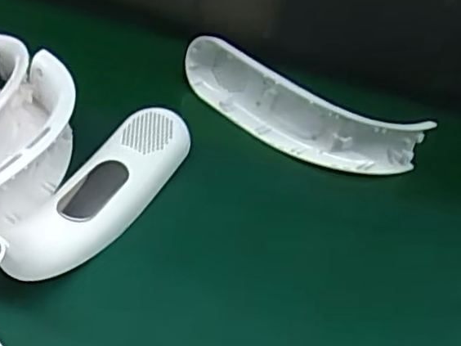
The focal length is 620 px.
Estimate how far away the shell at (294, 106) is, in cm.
47.7
